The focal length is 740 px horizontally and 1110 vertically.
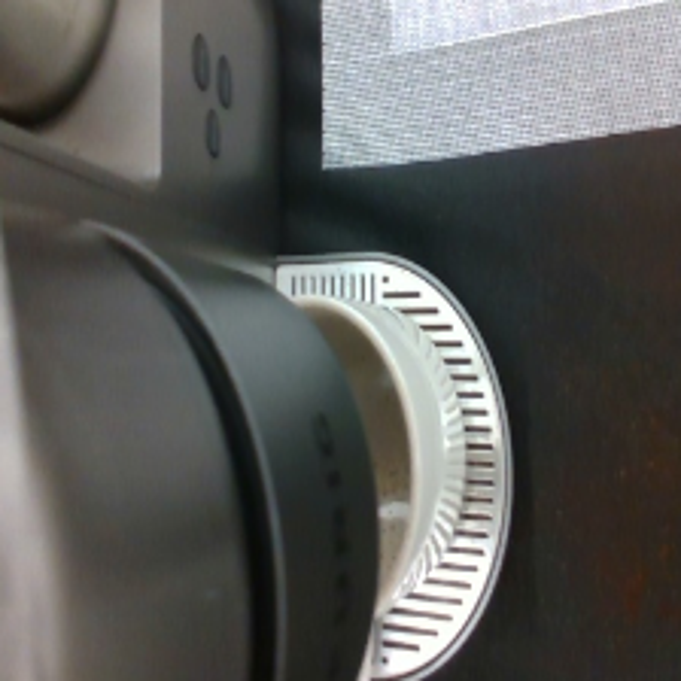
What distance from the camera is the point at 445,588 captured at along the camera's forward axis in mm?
373

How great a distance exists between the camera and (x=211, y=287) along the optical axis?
0.169 metres

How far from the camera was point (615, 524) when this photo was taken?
37.2 centimetres

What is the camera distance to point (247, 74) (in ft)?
1.260

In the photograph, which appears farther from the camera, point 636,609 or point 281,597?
point 636,609

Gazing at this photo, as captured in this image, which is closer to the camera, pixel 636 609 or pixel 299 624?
pixel 299 624

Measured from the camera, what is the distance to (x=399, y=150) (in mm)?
413

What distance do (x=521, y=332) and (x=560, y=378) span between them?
0.025 meters

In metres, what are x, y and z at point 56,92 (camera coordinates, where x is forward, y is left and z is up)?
(0.316, 0.124, 0.069)

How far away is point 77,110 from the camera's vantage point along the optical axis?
315 mm

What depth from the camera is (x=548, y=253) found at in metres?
0.386

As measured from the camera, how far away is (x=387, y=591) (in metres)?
0.295

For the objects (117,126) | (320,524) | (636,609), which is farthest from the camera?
(636,609)

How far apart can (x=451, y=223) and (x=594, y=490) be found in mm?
117

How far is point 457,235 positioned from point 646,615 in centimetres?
15.7

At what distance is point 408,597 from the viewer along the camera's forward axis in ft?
1.245

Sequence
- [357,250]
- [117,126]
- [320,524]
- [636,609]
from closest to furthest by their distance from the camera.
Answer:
[320,524]
[117,126]
[636,609]
[357,250]

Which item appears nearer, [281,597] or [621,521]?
[281,597]

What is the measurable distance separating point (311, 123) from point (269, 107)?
0.029 m

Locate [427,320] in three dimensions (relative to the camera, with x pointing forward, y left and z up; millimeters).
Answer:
(380, -39, 7)

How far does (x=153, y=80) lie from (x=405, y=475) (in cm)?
16.3

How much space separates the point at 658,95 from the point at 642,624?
173 mm

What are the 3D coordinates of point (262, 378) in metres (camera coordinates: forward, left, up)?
(0.162, 0.019, -0.005)
